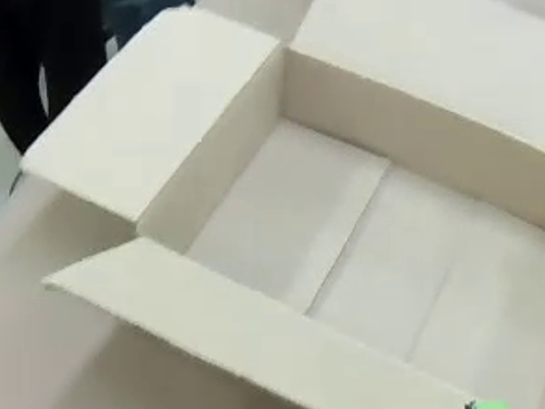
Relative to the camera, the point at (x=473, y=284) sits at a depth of sixty centimetres.
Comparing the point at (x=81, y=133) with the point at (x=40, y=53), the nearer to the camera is the point at (x=81, y=133).
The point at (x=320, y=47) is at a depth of sixty-three centimetres.
